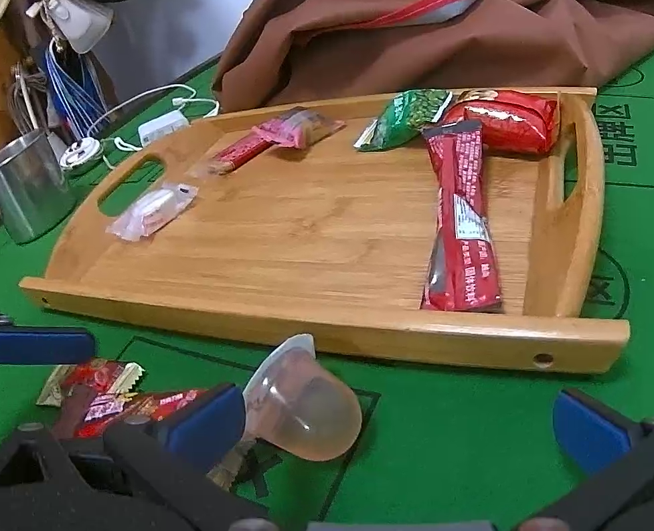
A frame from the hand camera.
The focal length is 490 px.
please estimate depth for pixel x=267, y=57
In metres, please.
0.415 metres.
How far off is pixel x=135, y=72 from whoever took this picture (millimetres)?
1195 millimetres.
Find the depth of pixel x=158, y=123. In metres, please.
0.519 metres.
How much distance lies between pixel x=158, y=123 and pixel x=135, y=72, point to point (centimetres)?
83.0 centimetres.
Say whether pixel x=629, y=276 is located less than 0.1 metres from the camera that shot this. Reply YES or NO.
NO.
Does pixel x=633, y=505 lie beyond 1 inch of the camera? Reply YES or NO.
YES.
